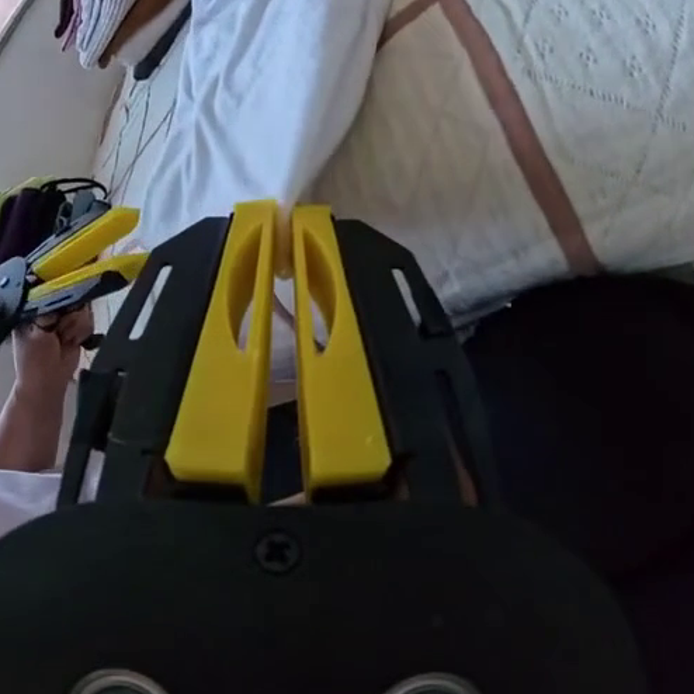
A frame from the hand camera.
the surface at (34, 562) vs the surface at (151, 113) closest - The surface at (34, 562).
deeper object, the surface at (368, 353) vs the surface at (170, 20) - The surface at (170, 20).
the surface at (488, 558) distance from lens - 54mm.
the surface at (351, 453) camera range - 69mm.
